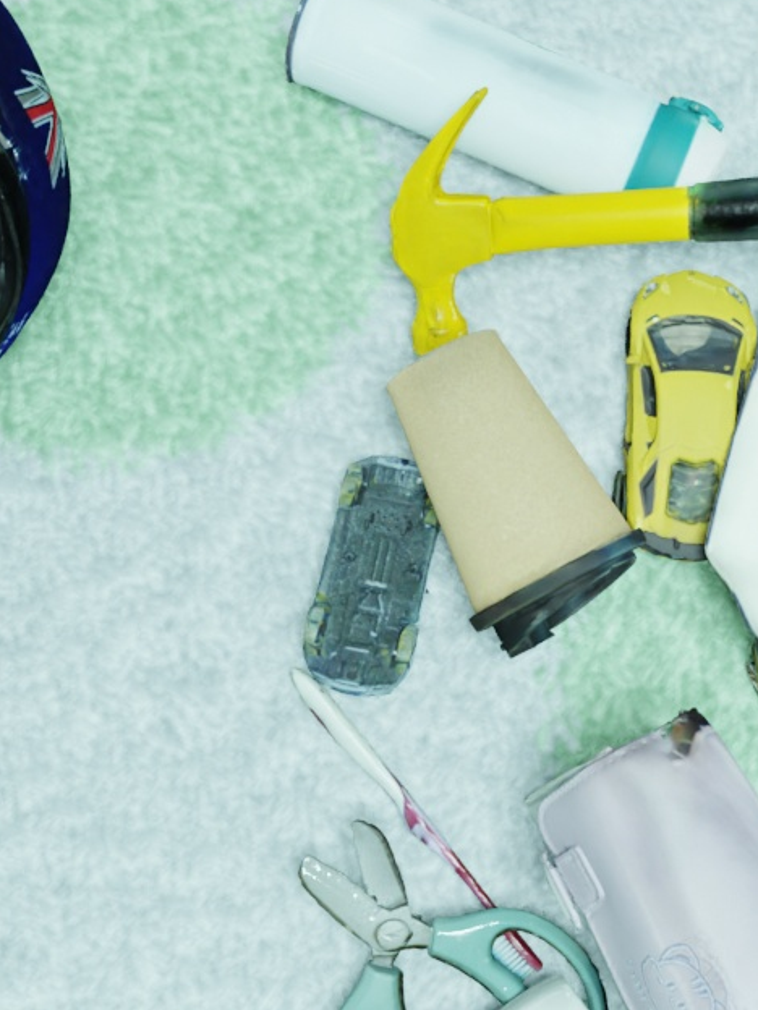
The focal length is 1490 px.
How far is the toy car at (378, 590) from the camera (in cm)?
73.2
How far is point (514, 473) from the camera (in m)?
0.662
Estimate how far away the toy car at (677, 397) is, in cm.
74.8
